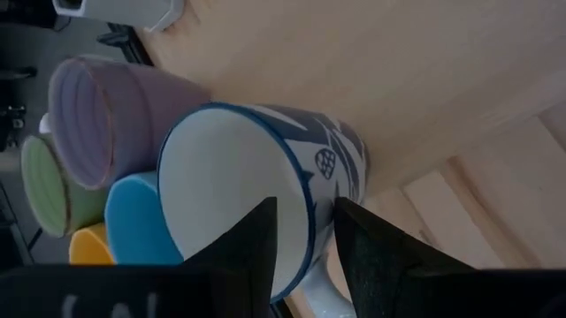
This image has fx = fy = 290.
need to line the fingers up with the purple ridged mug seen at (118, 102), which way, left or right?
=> left
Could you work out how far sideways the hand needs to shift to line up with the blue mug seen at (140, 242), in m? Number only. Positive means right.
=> -0.114
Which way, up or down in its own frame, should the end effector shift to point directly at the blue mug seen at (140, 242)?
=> down
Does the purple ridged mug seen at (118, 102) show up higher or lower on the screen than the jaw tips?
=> higher
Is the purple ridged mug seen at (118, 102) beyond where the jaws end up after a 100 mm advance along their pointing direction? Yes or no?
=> no
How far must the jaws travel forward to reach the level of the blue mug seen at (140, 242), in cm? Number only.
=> 7.4
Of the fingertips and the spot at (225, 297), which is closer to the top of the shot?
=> the fingertips
